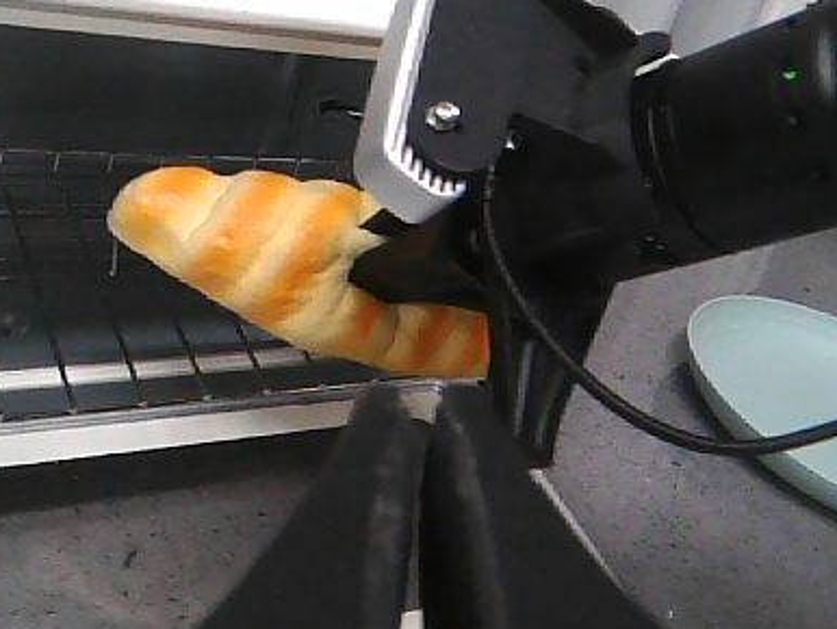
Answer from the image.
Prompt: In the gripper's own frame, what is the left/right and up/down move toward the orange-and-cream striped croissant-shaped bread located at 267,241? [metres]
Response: Left: 0.050 metres and down: 0.080 metres

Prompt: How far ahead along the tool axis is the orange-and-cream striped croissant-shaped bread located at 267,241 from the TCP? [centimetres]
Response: 23.2 centimetres

